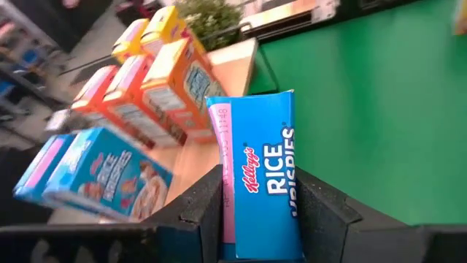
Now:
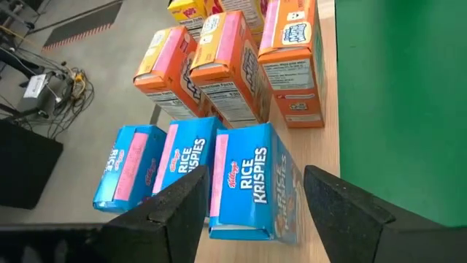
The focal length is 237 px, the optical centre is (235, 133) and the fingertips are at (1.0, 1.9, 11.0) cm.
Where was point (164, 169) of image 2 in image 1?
[60, 163]
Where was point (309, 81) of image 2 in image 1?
[180, 102]
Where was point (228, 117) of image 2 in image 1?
[149, 133]
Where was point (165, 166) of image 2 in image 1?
[61, 161]
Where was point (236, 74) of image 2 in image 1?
[135, 98]
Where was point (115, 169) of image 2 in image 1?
[33, 166]
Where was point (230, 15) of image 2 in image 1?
[138, 57]
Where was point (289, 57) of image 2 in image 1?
[156, 84]
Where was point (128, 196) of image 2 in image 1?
[35, 184]
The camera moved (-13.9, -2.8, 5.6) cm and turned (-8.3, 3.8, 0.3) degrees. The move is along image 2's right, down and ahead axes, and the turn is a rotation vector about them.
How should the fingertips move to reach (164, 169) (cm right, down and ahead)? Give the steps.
Same point in image 1: (60, 163)
Lens distortion: small
Without the rotation = (60, 163) rotated by (8.3, -3.8, -0.3) degrees = (36, 130)
Shift in x = 36 - 164 = -128 px
Pixels from centre = 36 - 235 = -199 px
Depth = (focal length × move right - pixels from centre × move ahead) / shift = (237 × (-13.9) - (-199) × 5.6) / (-128) = (-3294.3 - (-1114.4)) / (-128) = -2179.9 / (-128) = 17.0 cm
Right of the camera = (x - centre x) × depth / focal length = (164 - 235) × 17.0 / 237 = -5.1 cm
Down from the camera = (y - centre y) × depth / focal length = (169 - 133) × 17.0 / 237 = 2.6 cm
Offset = (right, down, depth) - fingertips = (-5.1, 2.6, 17.0) - (1.0, 1.9, 11.0) = (-6.1, 0.7, 6.0) cm
Would closing now pinch that exact spot? no
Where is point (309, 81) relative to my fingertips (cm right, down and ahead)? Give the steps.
Same point in image 1: (180, 102)
Lens distortion: small
Without the rotation = (180, 102) rotated by (8.3, -3.8, -0.3) degrees = (161, 66)
Shift in x = 161 - 309 = -148 px
Pixels from centre = 161 - 235 = -74 px
Depth = (focal length × move right - pixels from centre × move ahead) / shift = (237 × (-13.9) - (-74) × 5.6) / (-148) = (-3294.3 - (-414.4)) / (-148) = -2879.9 / (-148) = 19.5 cm
Right of the camera = (x - centre x) × depth / focal length = (309 - 235) × 19.5 / 237 = 6.1 cm
Down from the camera = (y - centre y) × depth / focal length = (81 - 133) × 19.5 / 237 = -4.3 cm
Offset = (right, down, depth) - fingertips = (6.1, -4.3, 19.5) - (1.0, 1.9, 11.0) = (5.1, -6.2, 8.5) cm
Would closing now pinch that exact spot? no
